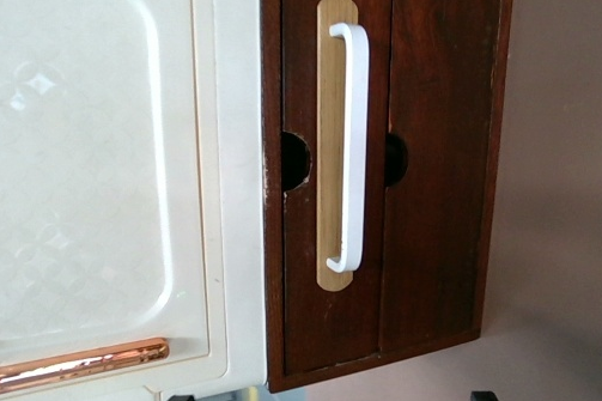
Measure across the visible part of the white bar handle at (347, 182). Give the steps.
Actual span: about 16.2 cm
Edge pixels: (346, 271), (349, 23)
Span in pixels = sqrt((349 - 346)^2 + (271 - 23)^2) = 248 px
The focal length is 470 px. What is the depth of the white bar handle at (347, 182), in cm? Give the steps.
Depth = focal length * actual span / span in pixels = 470 * 16.2 / 248 = 30.7 cm
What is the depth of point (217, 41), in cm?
27.7
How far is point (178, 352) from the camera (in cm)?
31.2
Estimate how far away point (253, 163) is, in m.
0.305
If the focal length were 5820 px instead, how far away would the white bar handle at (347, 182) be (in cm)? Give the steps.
Depth = focal length * actual span / span in pixels = 5820 * 16.2 / 248 = 380.2 cm
